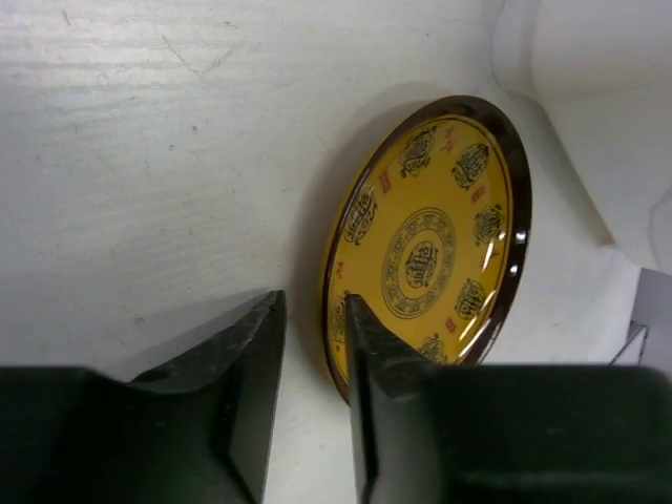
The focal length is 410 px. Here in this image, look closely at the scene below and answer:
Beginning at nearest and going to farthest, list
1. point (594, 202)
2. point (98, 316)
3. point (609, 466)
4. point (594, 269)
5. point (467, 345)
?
point (609, 466) → point (98, 316) → point (467, 345) → point (594, 202) → point (594, 269)

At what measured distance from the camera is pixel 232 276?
0.453 ft

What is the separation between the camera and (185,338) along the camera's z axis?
0.132 m

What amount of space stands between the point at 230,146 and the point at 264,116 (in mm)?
15

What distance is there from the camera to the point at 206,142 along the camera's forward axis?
121 millimetres

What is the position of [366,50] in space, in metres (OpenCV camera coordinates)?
(0.014, -0.075, 0.151)

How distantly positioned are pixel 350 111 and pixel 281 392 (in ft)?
0.367

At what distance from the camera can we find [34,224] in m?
0.099

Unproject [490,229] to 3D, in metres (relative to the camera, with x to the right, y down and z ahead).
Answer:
(0.090, -0.015, 0.228)

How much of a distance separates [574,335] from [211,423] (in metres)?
0.421

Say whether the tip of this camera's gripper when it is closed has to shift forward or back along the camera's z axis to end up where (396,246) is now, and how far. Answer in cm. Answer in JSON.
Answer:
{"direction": "forward", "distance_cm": 3.4}

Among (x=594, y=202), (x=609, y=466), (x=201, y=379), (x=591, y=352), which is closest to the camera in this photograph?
(x=609, y=466)

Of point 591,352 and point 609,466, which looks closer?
point 609,466

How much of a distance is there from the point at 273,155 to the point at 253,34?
36 millimetres

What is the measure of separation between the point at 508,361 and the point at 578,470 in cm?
30.7

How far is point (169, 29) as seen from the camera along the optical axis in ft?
0.352

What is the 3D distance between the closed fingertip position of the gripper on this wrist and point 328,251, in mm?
19

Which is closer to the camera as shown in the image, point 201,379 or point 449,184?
point 201,379

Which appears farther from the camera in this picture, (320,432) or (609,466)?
(320,432)

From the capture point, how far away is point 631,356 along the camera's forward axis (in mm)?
566

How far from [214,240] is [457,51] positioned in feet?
0.453

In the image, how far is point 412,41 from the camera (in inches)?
6.47

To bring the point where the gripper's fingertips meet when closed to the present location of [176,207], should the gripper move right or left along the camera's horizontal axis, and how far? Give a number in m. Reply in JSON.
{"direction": "left", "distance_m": 0.039}

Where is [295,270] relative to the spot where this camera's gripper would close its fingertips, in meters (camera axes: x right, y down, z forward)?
(-0.007, -0.011, 0.005)

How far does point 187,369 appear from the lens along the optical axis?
79mm

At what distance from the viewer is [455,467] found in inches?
1.20

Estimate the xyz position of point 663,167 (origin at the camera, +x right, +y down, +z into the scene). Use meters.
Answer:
(0.168, -0.044, 0.204)
